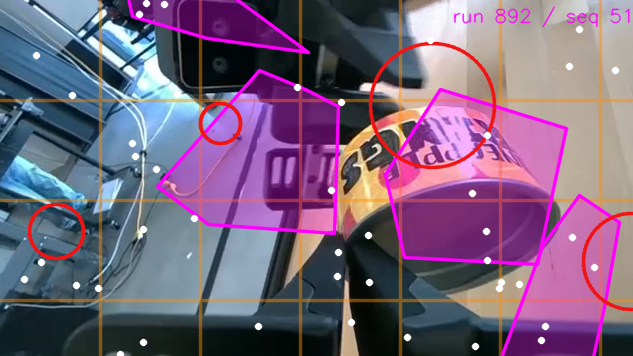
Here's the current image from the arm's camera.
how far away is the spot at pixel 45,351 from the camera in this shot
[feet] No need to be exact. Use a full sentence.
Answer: From the lens, the spot at pixel 45,351 is about 7 feet away.
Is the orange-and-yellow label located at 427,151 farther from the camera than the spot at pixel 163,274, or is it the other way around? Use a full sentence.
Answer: From the camera's viewpoint, the farther of the orange-and-yellow label located at 427,151 and the spot at pixel 163,274 is the spot at pixel 163,274.
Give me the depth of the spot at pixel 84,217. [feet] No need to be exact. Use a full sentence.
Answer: Measured from the camera, the spot at pixel 84,217 is 10 feet away.
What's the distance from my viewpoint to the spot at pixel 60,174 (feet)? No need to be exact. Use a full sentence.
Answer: The camera sees the spot at pixel 60,174 at a depth of 12 feet.
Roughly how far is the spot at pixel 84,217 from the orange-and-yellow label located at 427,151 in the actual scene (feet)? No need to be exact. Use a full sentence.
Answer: Measured point to point, the spot at pixel 84,217 and the orange-and-yellow label located at 427,151 are 12 feet apart.
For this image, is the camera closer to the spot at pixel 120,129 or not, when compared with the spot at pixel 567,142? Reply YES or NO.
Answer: NO
